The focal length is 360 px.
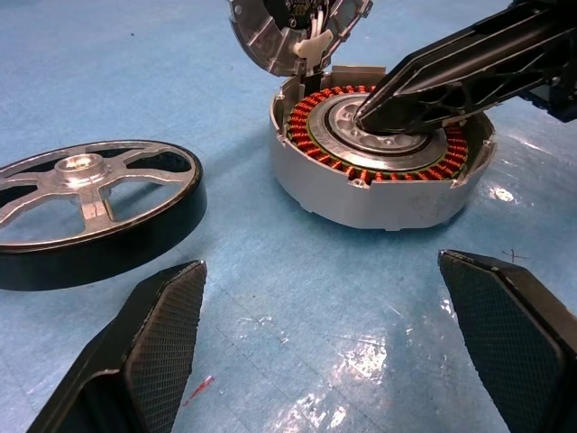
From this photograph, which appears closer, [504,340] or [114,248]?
[504,340]

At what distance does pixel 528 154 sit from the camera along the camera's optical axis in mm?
185

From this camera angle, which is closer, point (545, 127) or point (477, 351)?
point (477, 351)

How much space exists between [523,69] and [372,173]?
0.195 ft

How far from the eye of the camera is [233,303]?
0.120 metres

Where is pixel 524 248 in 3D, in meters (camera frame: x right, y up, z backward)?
(0.096, -0.011, -0.144)

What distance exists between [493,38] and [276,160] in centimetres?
8.6

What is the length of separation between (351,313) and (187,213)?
6.4 cm

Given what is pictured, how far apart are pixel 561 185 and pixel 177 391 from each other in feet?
0.630

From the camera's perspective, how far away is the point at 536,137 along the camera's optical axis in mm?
195

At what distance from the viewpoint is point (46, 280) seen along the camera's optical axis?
93 mm

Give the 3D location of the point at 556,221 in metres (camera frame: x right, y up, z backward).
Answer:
(0.118, 0.000, -0.156)

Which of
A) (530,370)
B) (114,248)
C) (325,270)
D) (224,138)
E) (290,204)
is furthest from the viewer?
(224,138)

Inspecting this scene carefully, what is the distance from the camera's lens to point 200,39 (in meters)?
0.246

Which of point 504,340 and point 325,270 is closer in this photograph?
point 504,340

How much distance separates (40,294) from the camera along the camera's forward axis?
0.387ft

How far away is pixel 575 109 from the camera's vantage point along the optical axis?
0.130 metres

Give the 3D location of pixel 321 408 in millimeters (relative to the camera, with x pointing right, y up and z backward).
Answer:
(9, -54, -102)

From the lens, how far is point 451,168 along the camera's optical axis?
133 millimetres

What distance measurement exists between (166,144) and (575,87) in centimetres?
15.5

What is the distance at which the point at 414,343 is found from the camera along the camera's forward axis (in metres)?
0.116

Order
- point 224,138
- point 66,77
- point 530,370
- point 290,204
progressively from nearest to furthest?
point 530,370
point 290,204
point 224,138
point 66,77

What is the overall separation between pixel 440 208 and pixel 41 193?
134 mm
